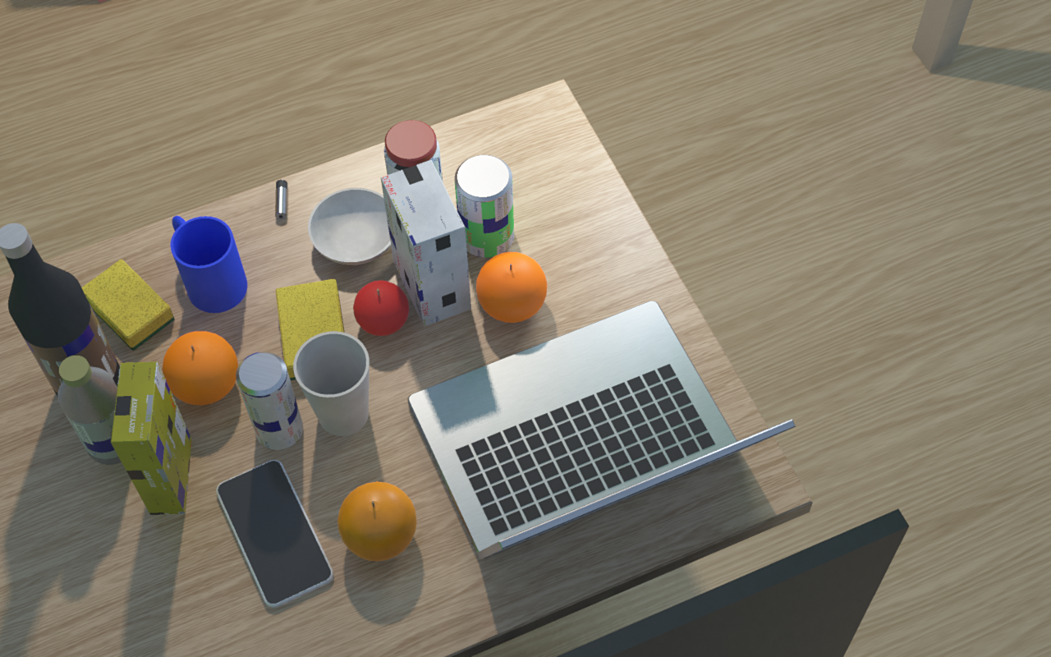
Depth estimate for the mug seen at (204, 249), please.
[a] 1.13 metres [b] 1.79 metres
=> [b]
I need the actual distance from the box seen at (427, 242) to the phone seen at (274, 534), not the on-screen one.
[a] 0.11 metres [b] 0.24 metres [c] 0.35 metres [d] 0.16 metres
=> [c]
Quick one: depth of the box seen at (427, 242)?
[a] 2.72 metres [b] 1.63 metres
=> [b]
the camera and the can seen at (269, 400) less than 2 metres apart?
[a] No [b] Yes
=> [b]
